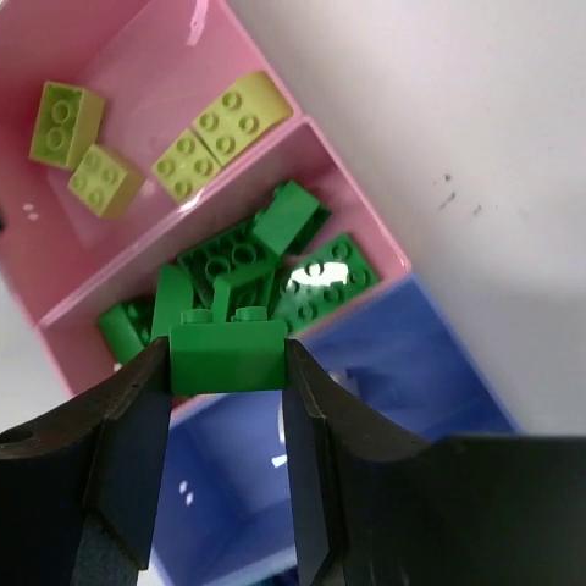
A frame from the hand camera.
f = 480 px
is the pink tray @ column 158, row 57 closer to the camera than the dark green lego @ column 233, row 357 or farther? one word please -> farther
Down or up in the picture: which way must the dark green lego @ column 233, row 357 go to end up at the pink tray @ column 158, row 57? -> up
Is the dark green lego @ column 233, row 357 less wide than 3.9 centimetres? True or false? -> true
